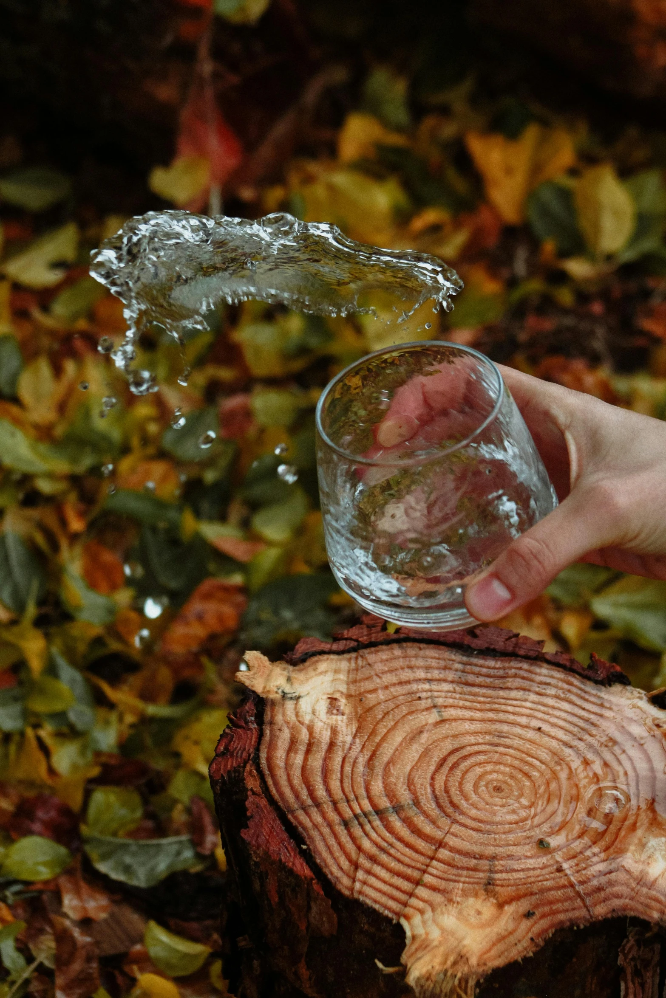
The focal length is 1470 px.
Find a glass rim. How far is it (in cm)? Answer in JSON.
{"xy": [415, 457], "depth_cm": 52.2}
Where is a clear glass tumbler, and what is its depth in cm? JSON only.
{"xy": [422, 479], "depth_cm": 52.1}
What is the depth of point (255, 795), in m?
0.535
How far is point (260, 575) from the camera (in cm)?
81.4
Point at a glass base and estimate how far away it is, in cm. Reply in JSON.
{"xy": [415, 614], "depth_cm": 55.6}
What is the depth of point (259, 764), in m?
0.546
